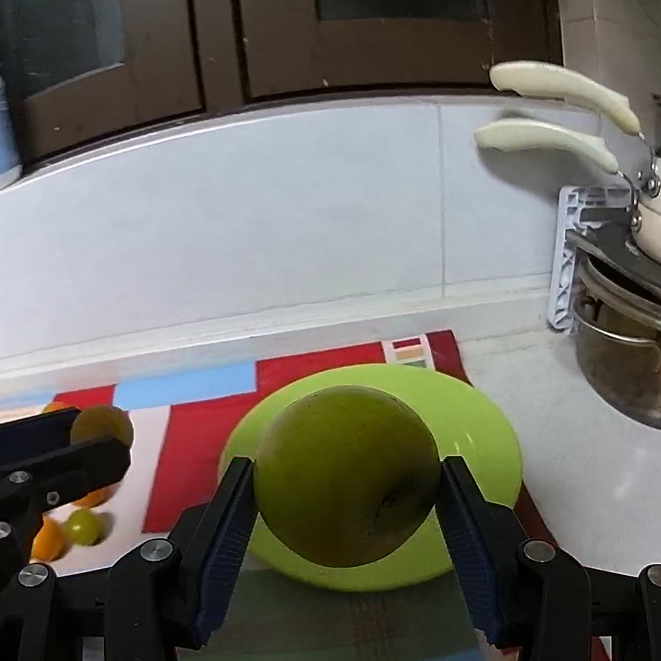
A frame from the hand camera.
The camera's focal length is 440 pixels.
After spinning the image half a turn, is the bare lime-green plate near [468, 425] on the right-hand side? no
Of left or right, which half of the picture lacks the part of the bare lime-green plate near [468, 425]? left
